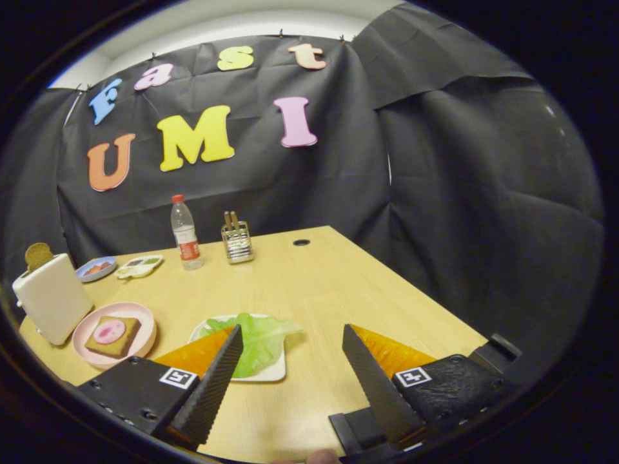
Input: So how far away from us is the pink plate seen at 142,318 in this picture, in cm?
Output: About 26.2 cm.
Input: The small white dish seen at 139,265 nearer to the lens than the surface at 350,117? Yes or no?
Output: Yes.
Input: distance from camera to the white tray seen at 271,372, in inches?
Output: About 7.1 in.
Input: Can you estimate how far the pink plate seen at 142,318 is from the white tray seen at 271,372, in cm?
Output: About 28.9 cm.
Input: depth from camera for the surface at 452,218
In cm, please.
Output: About 60.5 cm.
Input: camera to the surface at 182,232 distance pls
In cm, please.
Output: About 48.9 cm.
